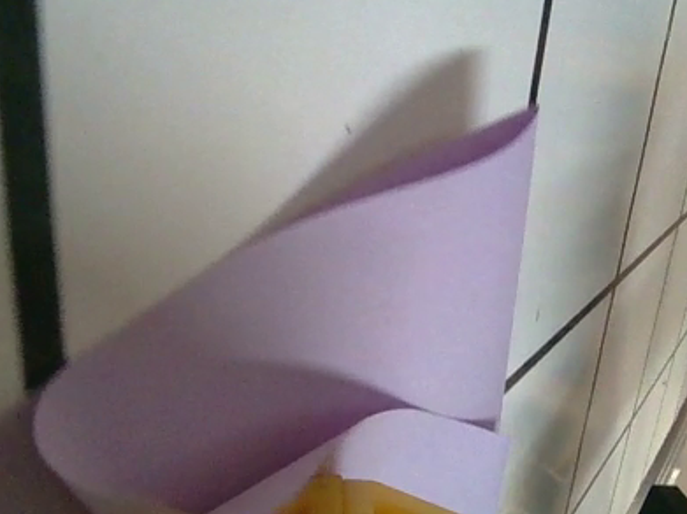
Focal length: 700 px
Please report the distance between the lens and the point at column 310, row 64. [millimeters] 73 millimeters
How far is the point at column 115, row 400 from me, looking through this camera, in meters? 0.062 meters
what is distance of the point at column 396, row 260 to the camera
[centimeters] 9.4 centimeters
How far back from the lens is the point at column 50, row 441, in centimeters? 5.7 centimeters
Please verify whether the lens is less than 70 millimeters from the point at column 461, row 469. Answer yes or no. No
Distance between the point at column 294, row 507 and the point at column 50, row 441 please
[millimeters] 34 millimeters
